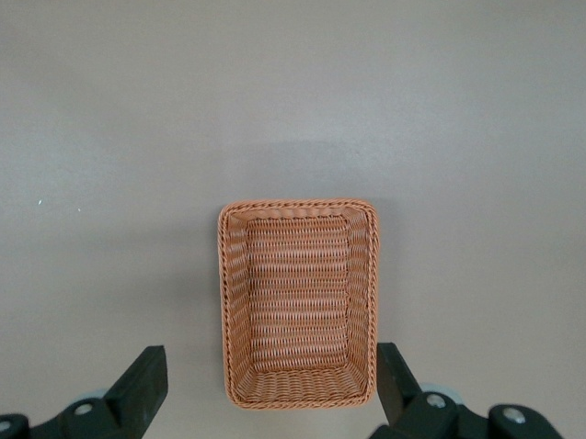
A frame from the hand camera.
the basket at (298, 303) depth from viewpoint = 608mm
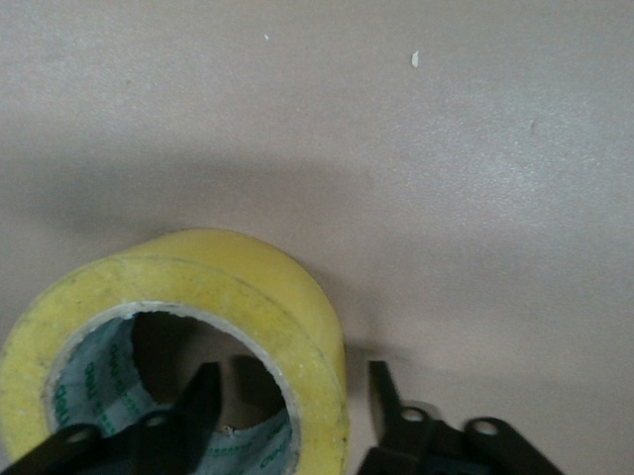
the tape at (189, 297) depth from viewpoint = 109mm
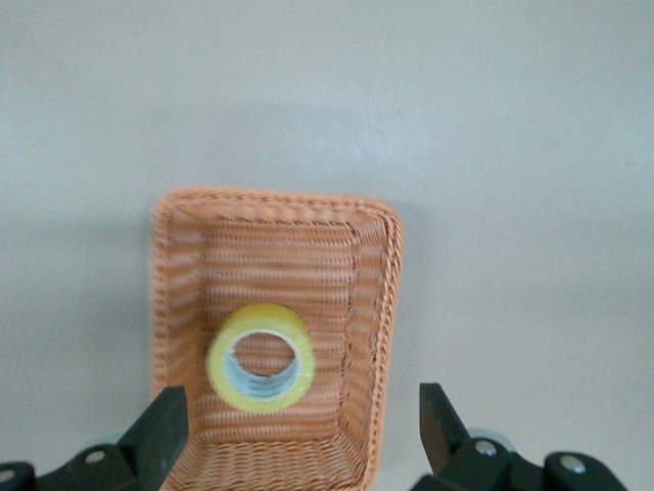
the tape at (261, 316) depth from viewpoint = 413mm
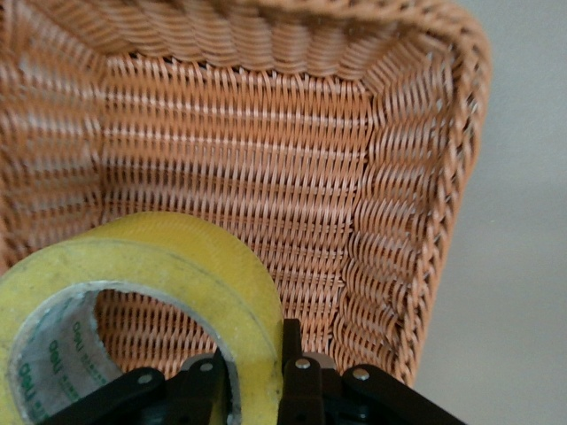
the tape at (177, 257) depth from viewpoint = 111mm
